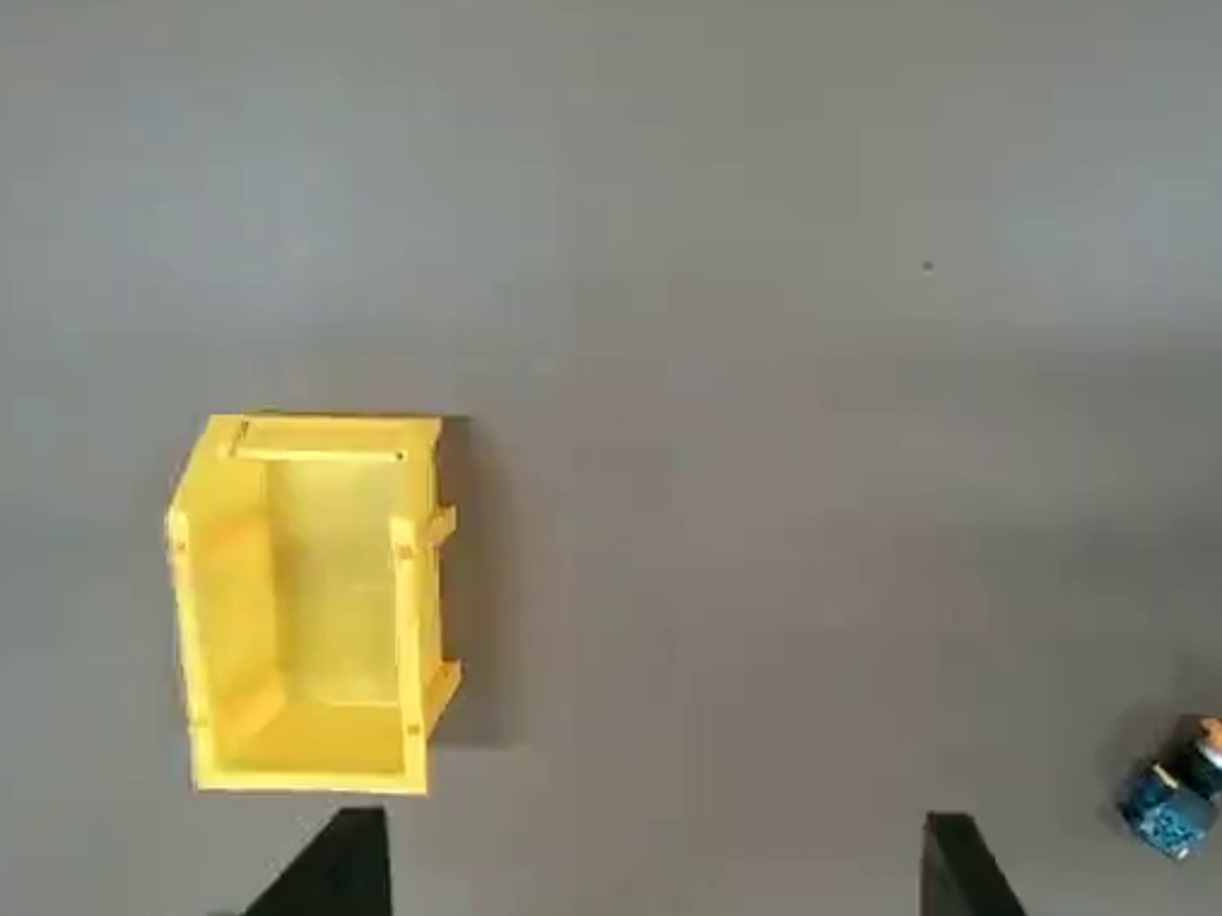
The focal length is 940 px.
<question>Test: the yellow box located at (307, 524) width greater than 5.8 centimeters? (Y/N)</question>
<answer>Y</answer>
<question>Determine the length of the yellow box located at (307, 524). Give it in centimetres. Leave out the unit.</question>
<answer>18.5</answer>
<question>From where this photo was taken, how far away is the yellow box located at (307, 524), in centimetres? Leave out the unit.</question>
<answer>50.1</answer>
